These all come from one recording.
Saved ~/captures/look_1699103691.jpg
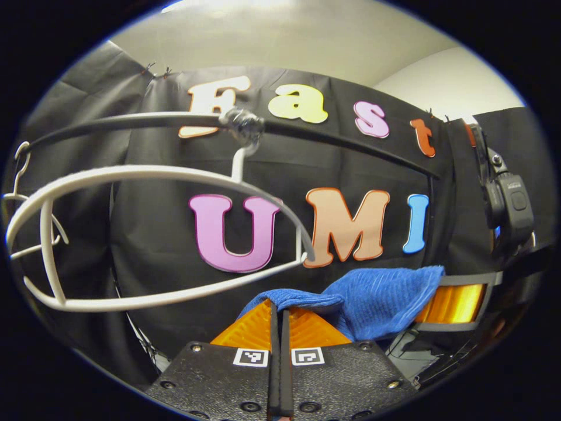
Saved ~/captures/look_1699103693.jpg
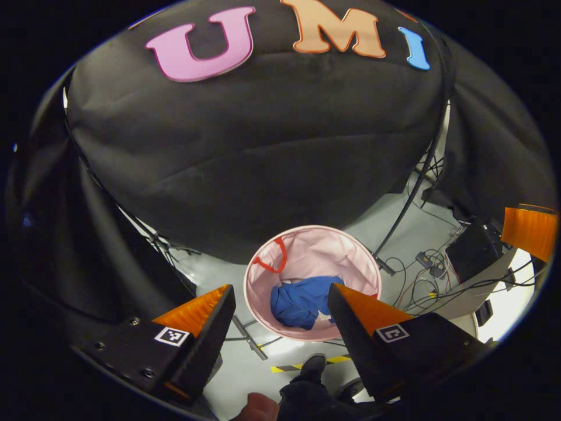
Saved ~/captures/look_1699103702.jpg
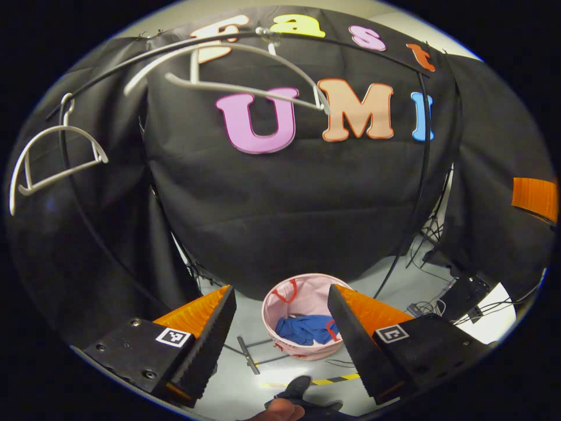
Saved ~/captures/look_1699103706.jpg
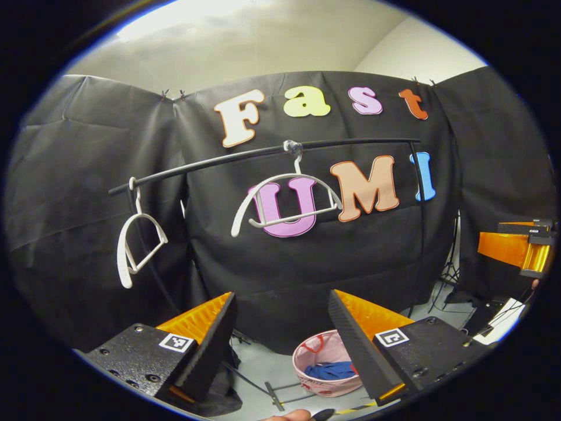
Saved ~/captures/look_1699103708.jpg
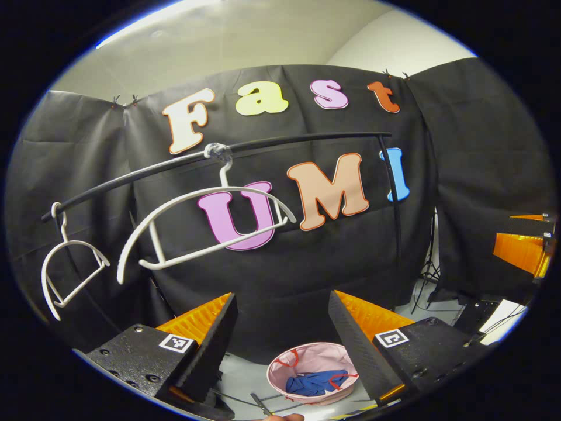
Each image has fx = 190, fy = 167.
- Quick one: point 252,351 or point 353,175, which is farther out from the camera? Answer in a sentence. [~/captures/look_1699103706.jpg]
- Between point 353,175 and point 252,351, the object deeper in the scene is point 252,351.
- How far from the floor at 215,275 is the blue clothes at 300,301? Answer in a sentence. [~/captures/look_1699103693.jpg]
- The actual distance between the blue clothes at 300,301 and the floor at 215,275 is close to 51.6cm.
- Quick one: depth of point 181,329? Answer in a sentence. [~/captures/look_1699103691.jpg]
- The camera is separated from point 181,329 by 47.1cm.
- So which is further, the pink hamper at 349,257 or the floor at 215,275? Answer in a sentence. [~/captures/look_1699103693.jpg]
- Ranking the pink hamper at 349,257 and the floor at 215,275 by depth, the farther comes out as the floor.
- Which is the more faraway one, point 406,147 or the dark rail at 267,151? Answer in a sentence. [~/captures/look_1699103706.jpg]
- Of point 406,147 and the dark rail at 267,151, the more remote from the camera is point 406,147.
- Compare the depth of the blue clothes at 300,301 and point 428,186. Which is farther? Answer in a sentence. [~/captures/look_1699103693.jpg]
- Out of the blue clothes at 300,301 and point 428,186, the one further from the camera is point 428,186.
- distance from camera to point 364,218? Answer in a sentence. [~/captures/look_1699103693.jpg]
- Seen from the camera, point 364,218 lies at a depth of 95.7cm.
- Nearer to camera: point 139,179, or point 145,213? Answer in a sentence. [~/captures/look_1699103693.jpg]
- Comparing point 139,179 and point 145,213, the smaller distance from the camera belongs to point 139,179.
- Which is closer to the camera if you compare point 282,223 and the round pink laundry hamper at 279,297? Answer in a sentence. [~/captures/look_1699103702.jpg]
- Of point 282,223 and the round pink laundry hamper at 279,297, the one in front from the camera's view is the round pink laundry hamper at 279,297.
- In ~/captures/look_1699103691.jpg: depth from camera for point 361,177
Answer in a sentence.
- The distance between the camera and point 361,177 comes out to 62.8cm.
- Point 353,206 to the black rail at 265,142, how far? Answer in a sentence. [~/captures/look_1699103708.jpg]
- The vector from point 353,206 to the black rail at 265,142 has a length of 55.0cm.
